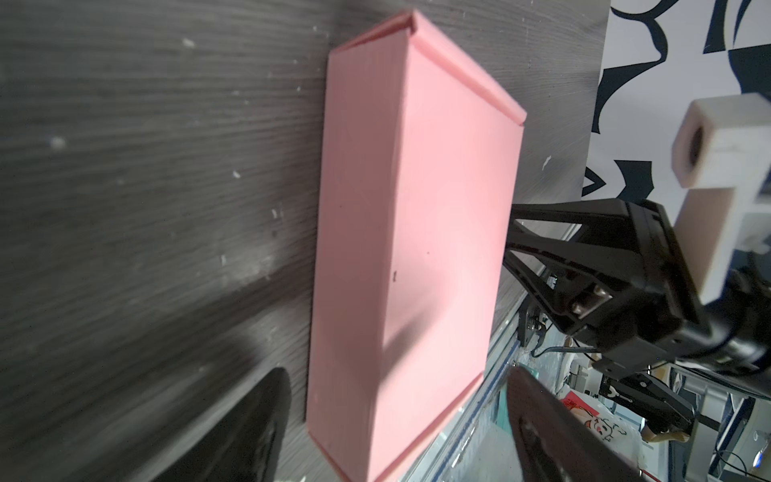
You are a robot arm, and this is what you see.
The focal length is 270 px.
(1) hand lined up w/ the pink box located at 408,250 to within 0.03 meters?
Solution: No
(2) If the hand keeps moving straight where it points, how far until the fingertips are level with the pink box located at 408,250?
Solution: Around 18 millimeters forward.
